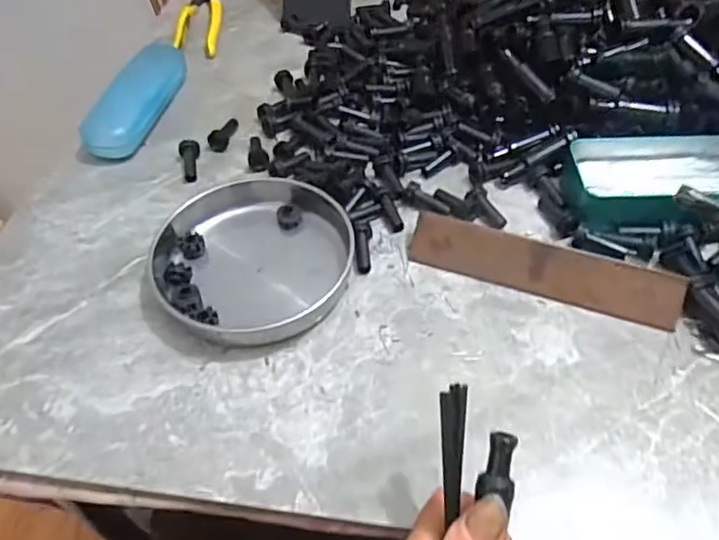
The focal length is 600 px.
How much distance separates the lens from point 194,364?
388 millimetres

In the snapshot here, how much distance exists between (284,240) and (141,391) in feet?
0.500

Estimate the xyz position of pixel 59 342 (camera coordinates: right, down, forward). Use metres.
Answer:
(-0.203, 0.049, 0.405)

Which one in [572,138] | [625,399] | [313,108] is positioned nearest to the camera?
[625,399]

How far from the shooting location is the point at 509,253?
1.389 feet

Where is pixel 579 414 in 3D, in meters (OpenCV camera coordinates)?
(0.131, 0.086, 0.360)

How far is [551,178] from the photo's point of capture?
1.590ft

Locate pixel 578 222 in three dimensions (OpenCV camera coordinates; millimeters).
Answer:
(160, -35, 439)

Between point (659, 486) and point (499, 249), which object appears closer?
point (659, 486)

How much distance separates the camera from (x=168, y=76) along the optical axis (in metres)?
0.575

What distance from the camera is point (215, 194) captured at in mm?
429

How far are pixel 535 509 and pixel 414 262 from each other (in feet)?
0.609

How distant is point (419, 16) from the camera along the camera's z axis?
66.9 cm

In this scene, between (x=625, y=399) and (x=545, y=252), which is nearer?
(x=625, y=399)

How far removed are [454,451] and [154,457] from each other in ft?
0.582

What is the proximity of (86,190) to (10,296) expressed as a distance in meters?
0.119

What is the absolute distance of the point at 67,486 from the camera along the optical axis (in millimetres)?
345

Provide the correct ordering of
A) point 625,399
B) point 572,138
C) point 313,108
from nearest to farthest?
point 625,399, point 572,138, point 313,108

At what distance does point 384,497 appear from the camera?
333 mm

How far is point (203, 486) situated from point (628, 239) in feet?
1.084

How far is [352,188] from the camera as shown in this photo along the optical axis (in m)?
0.477

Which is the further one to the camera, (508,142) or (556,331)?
(508,142)

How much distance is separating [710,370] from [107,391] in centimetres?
37.8
